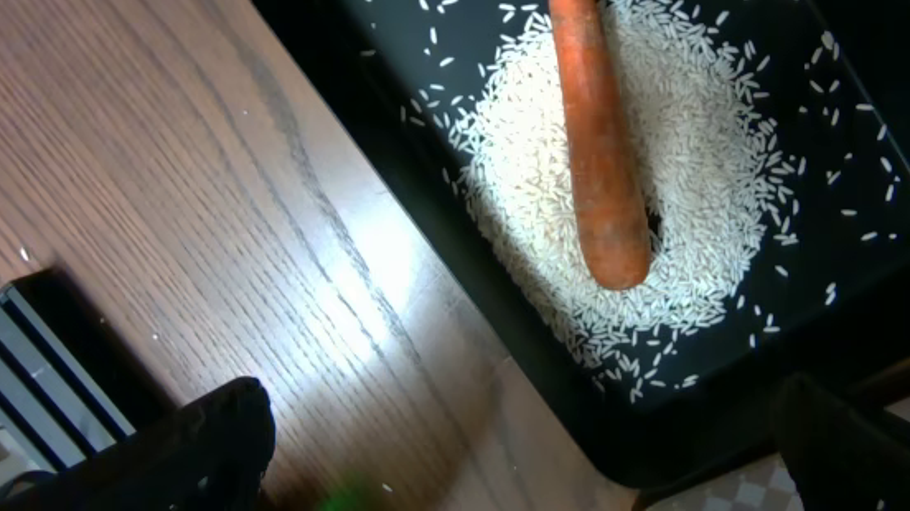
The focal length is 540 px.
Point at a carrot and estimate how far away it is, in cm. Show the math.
Location: (607, 196)
Edge pixels: (565, 123), (624, 115)
Span in the image = √((624 - 565)² + (123 - 115)²) = 60 px
Real span ≈ 2.3 cm
Distance from the camera = focal length × real span / span in the image = 540 × 2.3 / 60 = 20.7 cm
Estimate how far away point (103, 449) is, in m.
0.264
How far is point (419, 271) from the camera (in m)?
0.252
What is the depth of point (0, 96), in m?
0.253
